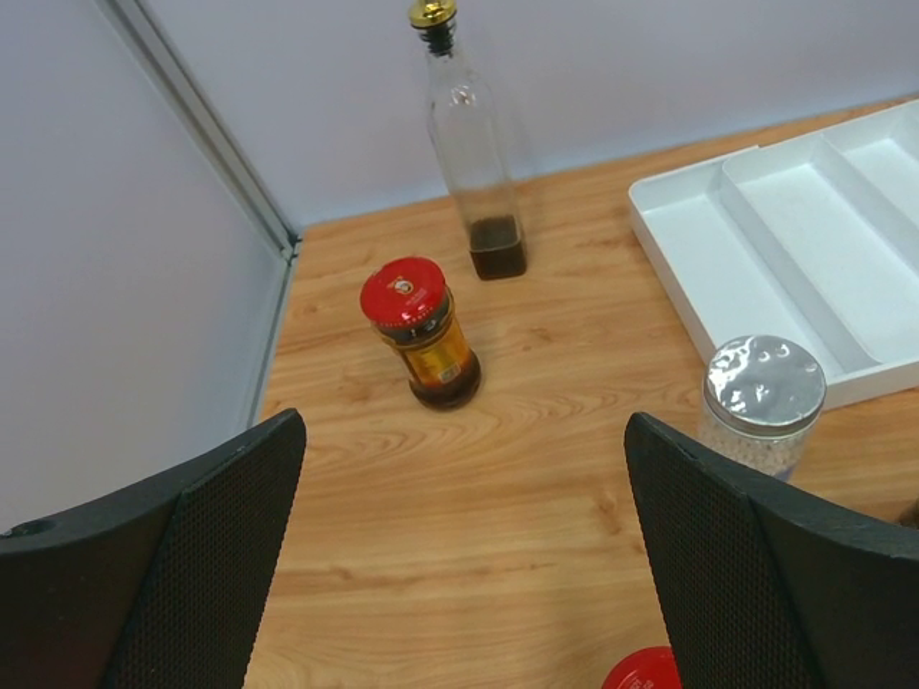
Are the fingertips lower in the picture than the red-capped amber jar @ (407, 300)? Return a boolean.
True
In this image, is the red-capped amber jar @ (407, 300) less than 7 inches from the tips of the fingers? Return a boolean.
False
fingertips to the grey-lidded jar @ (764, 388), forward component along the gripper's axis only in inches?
3.5 inches
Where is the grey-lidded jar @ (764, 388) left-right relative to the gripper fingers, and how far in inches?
6.0 inches to the right
